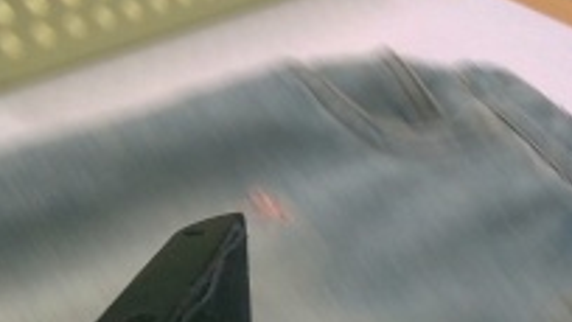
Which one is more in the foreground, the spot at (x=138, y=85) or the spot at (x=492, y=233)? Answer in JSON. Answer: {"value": "spot at (x=492, y=233)"}
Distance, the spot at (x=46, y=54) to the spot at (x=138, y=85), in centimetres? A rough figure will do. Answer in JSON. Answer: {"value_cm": 4}
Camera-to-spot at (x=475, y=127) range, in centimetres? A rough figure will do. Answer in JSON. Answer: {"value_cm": 29}
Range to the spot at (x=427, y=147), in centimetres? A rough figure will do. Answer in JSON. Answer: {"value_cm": 28}
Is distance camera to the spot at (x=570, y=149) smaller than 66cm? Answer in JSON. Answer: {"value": true}
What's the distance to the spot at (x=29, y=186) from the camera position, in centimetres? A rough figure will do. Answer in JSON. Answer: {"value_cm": 26}
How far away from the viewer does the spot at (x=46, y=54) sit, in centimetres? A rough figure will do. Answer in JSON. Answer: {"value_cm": 31}
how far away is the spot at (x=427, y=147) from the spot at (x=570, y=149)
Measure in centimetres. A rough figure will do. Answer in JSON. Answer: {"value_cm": 7}
